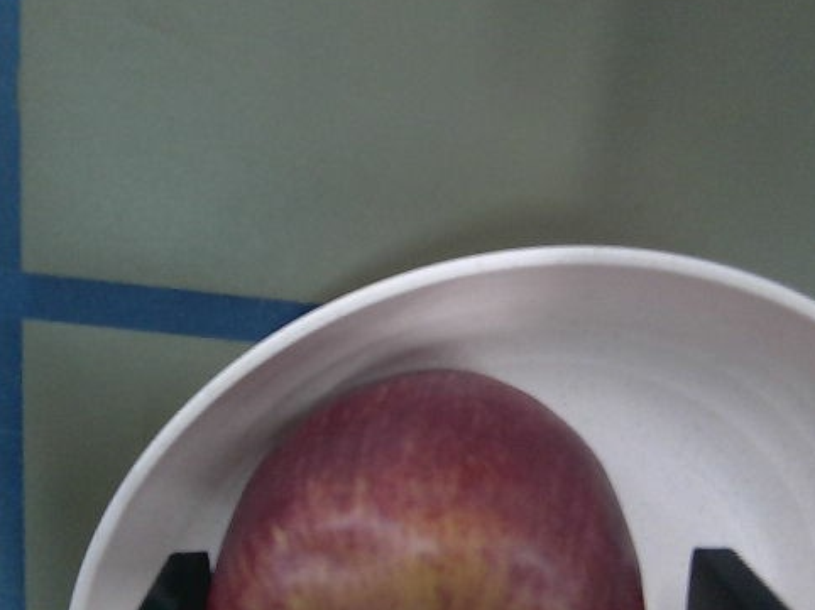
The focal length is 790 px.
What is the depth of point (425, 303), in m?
0.143
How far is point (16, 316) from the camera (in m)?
0.163
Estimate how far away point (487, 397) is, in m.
0.134
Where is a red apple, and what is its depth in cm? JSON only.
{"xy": [428, 602], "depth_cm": 10.7}
